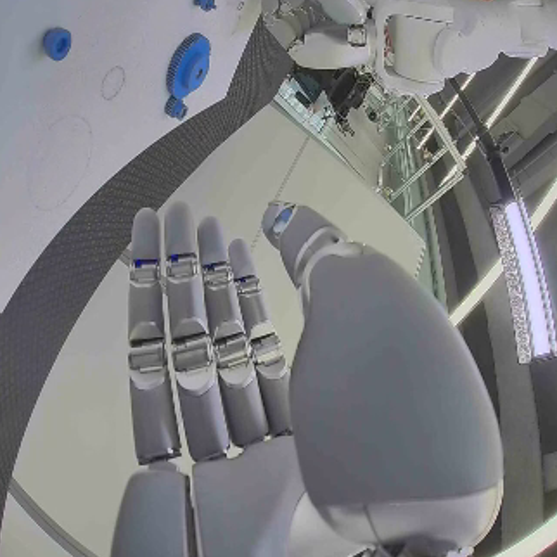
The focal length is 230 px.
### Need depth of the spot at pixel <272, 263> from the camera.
About 1125mm.

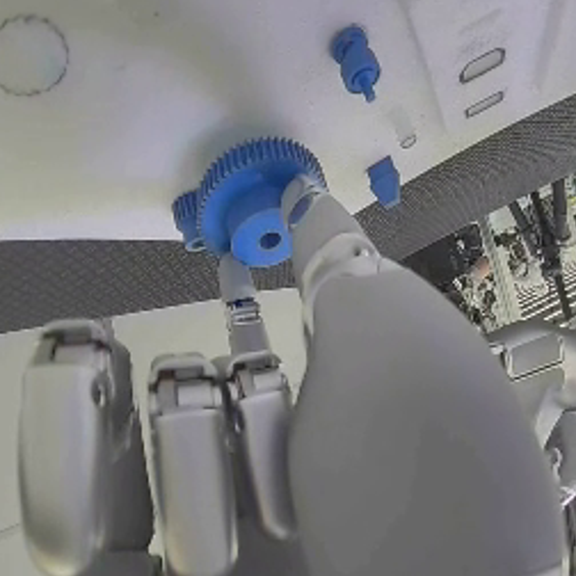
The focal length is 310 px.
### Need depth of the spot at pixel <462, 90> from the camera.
About 133mm.

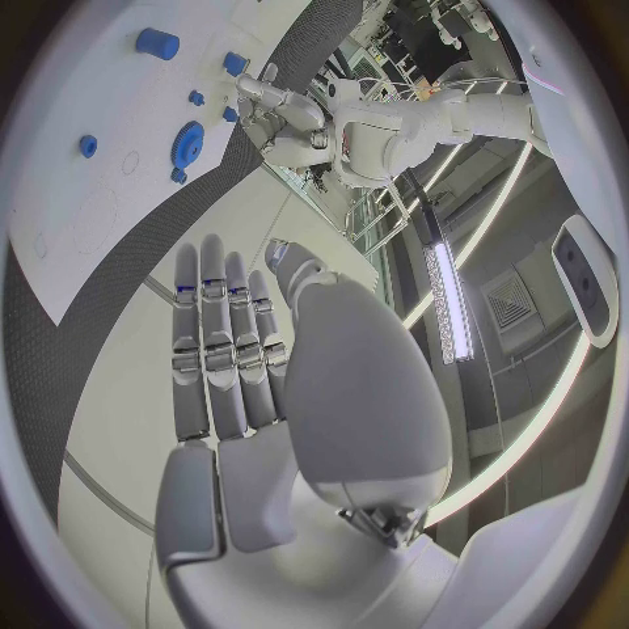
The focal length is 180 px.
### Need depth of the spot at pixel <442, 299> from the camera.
About 536mm.

